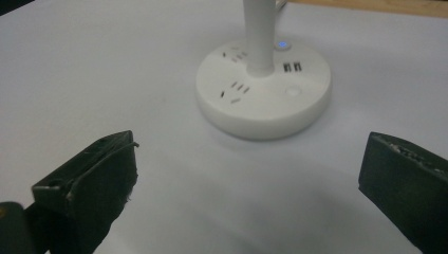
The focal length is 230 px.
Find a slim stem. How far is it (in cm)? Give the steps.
Location: (261, 36)
Opposite edges: (246, 38), (274, 38)
Apparent span = 274 - 246 = 28 px
Physical span ≈ 2.0 cm
Depth = focal length * physical span / apparent span = 230 * 2.0 / 28 = 16.4 cm
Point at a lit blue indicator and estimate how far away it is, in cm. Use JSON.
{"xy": [284, 44], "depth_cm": 21.7}
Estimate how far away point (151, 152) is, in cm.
19.2
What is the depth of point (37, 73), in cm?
29.4
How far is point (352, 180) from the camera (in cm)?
15.7
